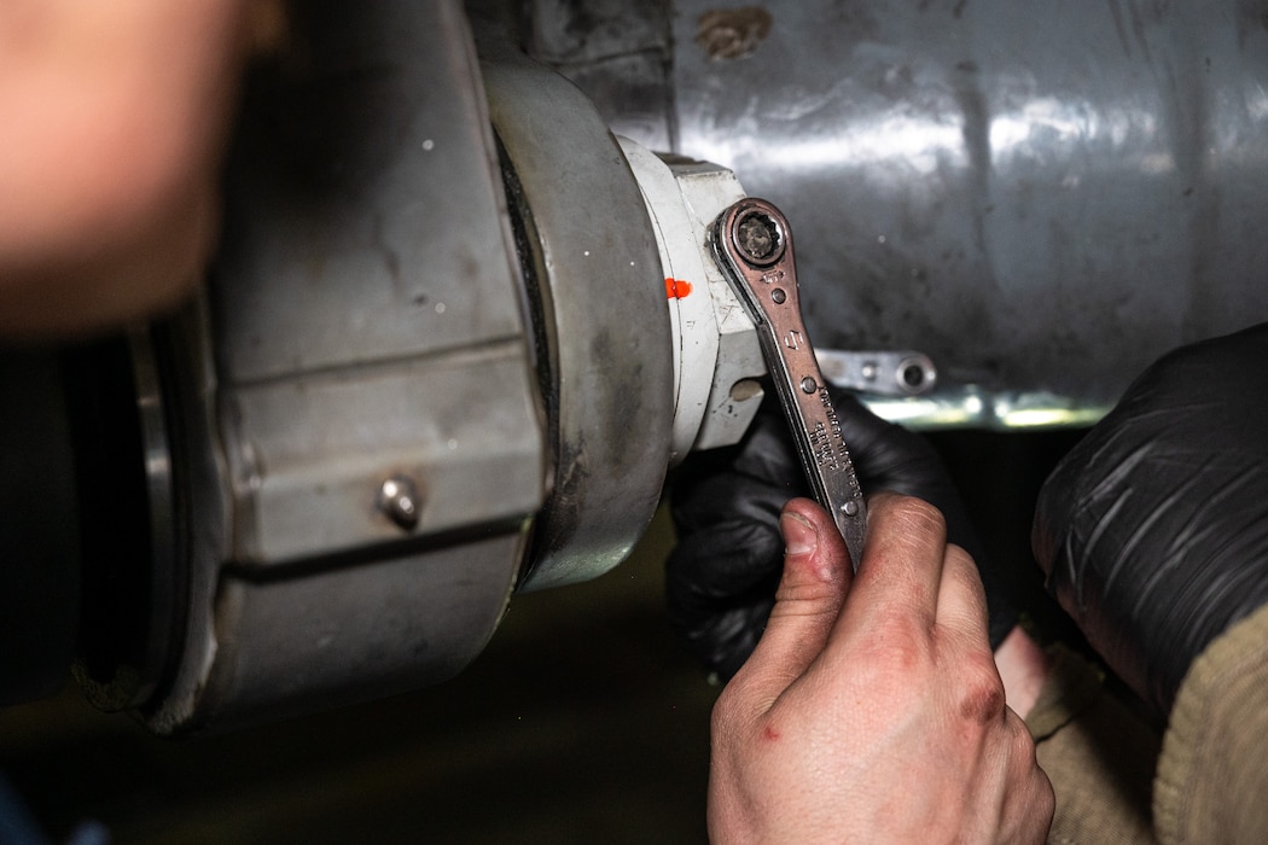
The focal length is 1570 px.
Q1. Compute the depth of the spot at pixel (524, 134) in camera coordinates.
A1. 37.1 cm

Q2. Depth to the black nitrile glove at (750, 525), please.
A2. 51.8 cm

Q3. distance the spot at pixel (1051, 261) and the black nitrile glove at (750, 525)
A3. 13.2 cm

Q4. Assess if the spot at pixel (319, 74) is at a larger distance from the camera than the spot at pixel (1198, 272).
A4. No

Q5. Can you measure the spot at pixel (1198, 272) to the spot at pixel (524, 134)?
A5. 25.6 cm

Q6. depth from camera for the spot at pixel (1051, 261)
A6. 51.5 cm

